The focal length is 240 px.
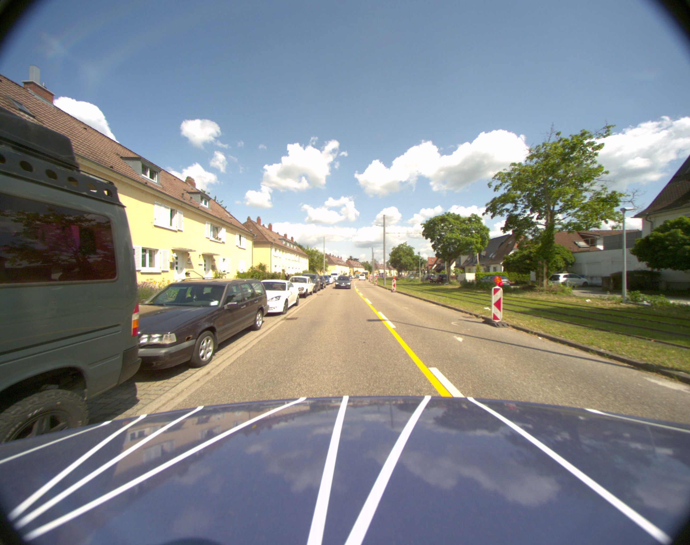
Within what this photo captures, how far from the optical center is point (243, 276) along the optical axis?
2426cm

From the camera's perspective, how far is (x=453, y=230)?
33.7m

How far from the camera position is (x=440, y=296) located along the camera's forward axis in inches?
873

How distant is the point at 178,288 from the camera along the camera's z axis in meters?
5.56

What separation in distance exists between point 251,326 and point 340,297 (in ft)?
36.7

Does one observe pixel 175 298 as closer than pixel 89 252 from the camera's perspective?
No

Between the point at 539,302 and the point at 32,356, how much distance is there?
21.4 m

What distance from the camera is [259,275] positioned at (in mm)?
24953

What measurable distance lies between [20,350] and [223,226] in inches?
924

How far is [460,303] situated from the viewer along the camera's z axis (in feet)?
55.1

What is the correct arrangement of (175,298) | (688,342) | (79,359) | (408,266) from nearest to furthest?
(79,359) → (175,298) → (688,342) → (408,266)

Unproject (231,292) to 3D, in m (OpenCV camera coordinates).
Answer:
(-2.66, 0.39, 5.58)

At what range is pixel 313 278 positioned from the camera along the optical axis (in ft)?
72.5

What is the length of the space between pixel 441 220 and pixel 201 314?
34.2m

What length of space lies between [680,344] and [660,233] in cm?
1728

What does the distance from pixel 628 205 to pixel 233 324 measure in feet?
74.4

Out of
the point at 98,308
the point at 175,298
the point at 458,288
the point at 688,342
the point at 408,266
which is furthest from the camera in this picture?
the point at 408,266

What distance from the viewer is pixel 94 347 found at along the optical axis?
219 centimetres

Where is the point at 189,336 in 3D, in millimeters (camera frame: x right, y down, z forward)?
(-2515, 984, 3891)

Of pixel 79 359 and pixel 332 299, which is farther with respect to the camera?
pixel 332 299

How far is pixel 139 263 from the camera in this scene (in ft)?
44.0

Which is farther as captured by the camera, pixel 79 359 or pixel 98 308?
pixel 98 308

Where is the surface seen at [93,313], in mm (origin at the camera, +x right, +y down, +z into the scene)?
(-2236, 334, 2142)
